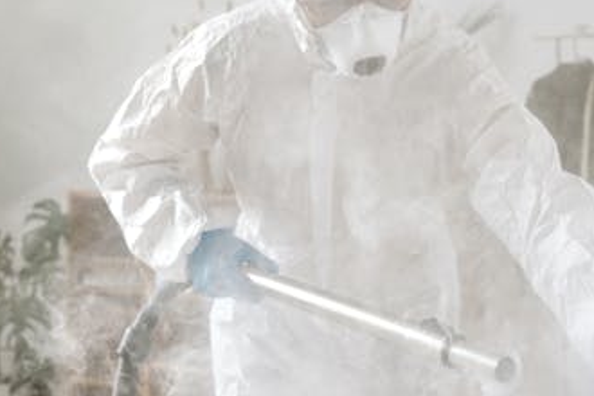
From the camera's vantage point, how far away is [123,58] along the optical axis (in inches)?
165

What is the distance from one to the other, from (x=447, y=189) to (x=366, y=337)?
0.71 ft

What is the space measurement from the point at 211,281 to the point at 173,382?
0.65 meters

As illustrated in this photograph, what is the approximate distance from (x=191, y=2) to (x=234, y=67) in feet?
7.72

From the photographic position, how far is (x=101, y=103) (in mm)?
4370

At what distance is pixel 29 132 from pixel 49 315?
2.19ft

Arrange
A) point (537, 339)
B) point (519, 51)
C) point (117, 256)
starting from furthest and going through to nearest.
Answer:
1. point (117, 256)
2. point (519, 51)
3. point (537, 339)

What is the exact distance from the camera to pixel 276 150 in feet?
5.61

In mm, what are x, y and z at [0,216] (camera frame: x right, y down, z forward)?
(-1106, 70, 4867)

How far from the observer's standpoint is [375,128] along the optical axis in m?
1.69

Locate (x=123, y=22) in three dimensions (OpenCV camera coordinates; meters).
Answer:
(-0.56, -0.56, 4.20)

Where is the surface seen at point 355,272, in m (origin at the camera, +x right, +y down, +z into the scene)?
(0.08, 0.10, 1.71)

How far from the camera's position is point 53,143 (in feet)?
15.2

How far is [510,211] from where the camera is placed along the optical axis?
4.96 feet

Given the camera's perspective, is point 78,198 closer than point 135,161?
No

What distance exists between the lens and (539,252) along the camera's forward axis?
1439 millimetres

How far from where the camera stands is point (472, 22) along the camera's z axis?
350 centimetres

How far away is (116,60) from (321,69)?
2.63 meters

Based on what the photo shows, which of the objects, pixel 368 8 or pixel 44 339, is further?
pixel 44 339

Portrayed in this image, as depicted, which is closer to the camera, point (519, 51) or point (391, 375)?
point (391, 375)

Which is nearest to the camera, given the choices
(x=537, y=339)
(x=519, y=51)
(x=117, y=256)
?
(x=537, y=339)

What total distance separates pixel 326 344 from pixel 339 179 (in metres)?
0.21

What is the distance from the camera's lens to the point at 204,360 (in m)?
2.16
